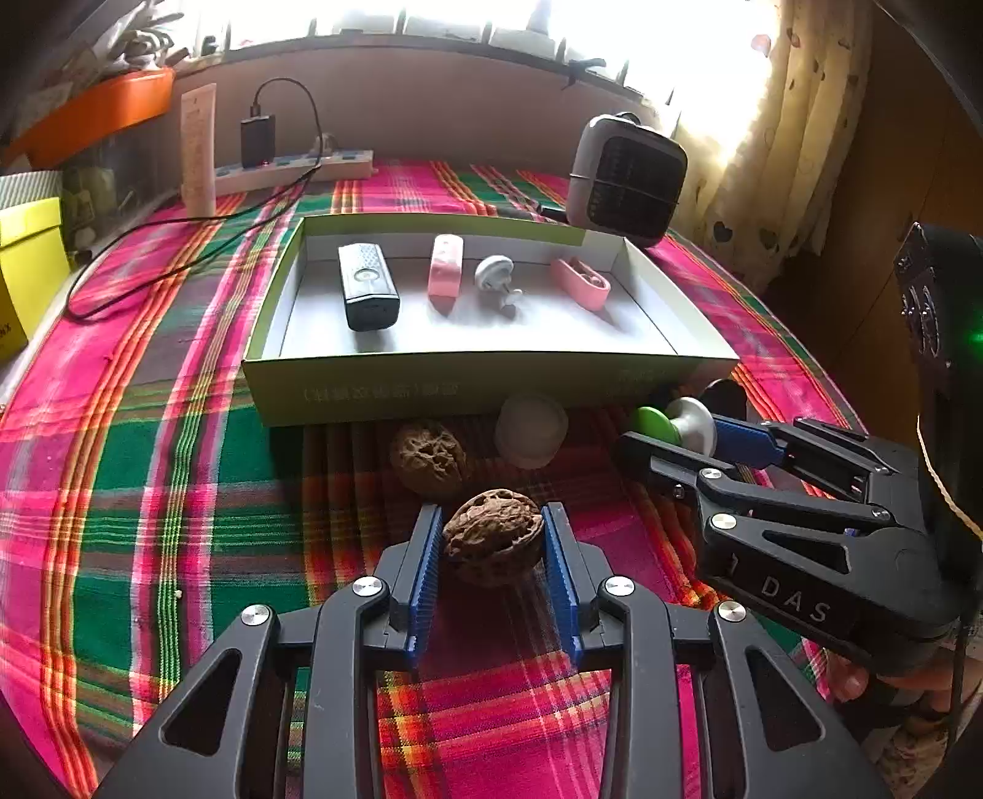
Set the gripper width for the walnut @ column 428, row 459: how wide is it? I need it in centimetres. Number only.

2.3

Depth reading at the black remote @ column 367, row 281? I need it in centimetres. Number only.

17.3

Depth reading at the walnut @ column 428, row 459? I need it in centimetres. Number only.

11.7

